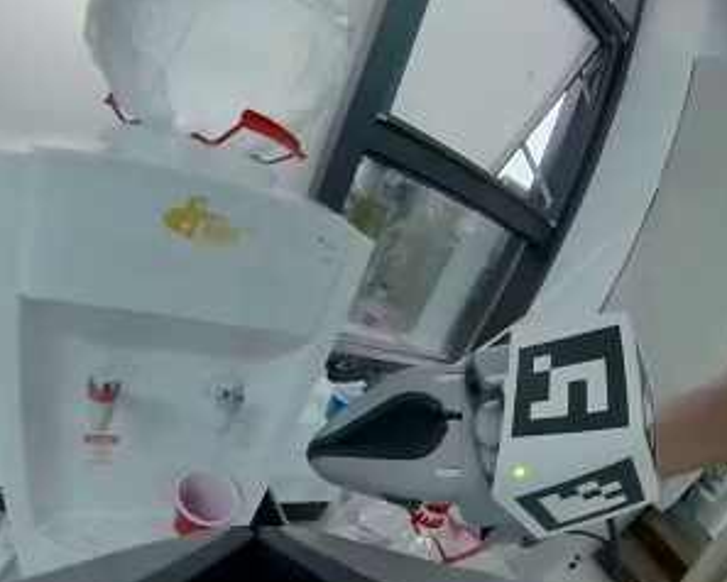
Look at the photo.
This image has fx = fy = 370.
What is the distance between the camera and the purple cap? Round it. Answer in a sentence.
I can't see the purple cap here.
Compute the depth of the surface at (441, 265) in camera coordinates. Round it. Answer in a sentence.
It's roughly 139 cm from the lens.
